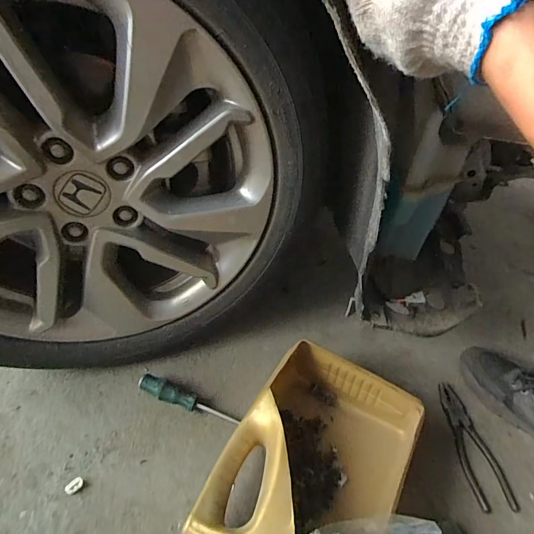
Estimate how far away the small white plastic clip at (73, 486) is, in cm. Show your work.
Edge pixels: (65, 493), (83, 478)
Physical size parallel to the image plane ≈ 3.1 cm
Size in pixels = √((83 - 65)² + (493 - 478)²) = 23 px
Focal length ≈ 380 px
Distance = focal length × physical size / size in pixels = 380 × 3.1 / 23 = 51.2 cm
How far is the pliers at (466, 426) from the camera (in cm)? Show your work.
Edge pixels: (448, 383), (513, 511)
Physical size parallel to the image plane ≈ 22.1 cm
Size in pixels = √((513 - 448)² + (511 - 383)²) = 144 px
Distance = focal length × physical size / size in pixels = 380 × 22.1 / 144 = 58.3 cm
